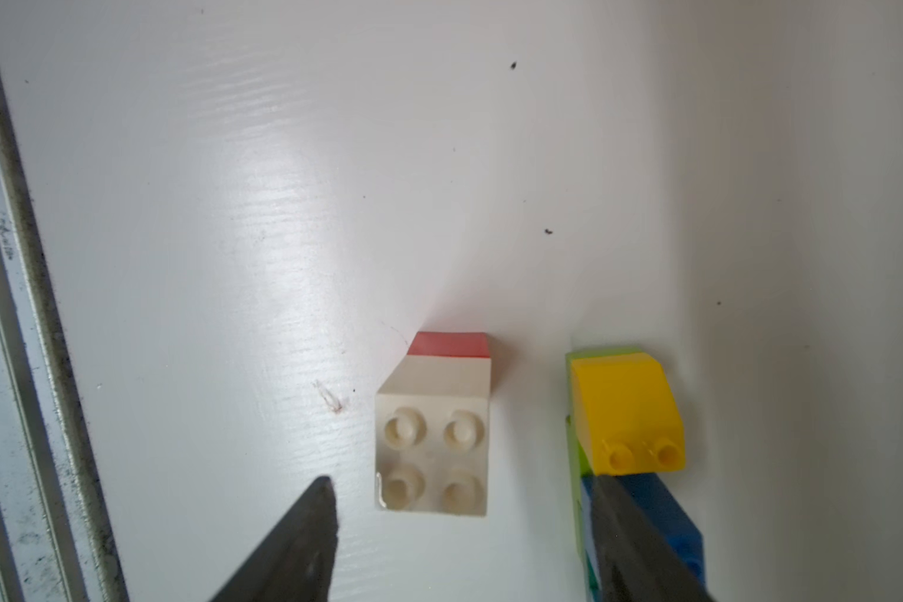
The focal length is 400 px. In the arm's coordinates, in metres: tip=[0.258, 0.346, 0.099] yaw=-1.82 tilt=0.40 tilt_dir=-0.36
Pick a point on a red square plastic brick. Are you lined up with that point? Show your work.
Red square plastic brick: at (433, 344)
Going straight down, the gripper lands at: (471, 479)
Error right in the picture ≈ -0.011 m
Error up in the picture ≈ 0.022 m
Picture right, in the arm's axes = (cos(yaw), sin(yaw)) = (cos(-1.82), sin(-1.82)) = (-0.247, -0.969)
Picture up, in the arm's axes = (-sin(yaw), cos(yaw)) = (0.969, -0.247)
Move = error right · picture right + error up · picture up = -0.011 · (-0.247, -0.969) + 0.022 · (0.969, -0.247) = (0.024, 0.005) m
New position = tip + move = (0.258, 0.346) + (0.024, 0.005) = (0.282, 0.351) m
Length of the move = √(0.024² + 0.005²) = 0.025 m
Lined up (within 0.02 m)? 0.025 ≥ 0.02, so no
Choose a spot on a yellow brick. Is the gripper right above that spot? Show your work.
Yellow brick: at (626, 415)
Going straight down, the gripper lands at: (471, 479)
Error right in the picture ≈ 0.057 m
Error up in the picture ≈ 0.004 m
Picture right, in the arm's axes = (cos(yaw), sin(yaw)) = (cos(-1.82), sin(-1.82)) = (-0.247, -0.969)
Picture up, in the arm's axes = (-sin(yaw), cos(yaw)) = (0.969, -0.247)
Move = error right · picture right + error up · picture up = 0.057 · (-0.247, -0.969) + 0.004 · (0.969, -0.247) = (-0.010, -0.056) m
New position = tip + move = (0.258, 0.346) + (-0.010, -0.056) = (0.248, 0.290) m
Length of the move = √((-0.010)² + (-0.056)²) = 0.057 m
Lined up (within 0.02 m)? 0.057 ≥ 0.02, so no
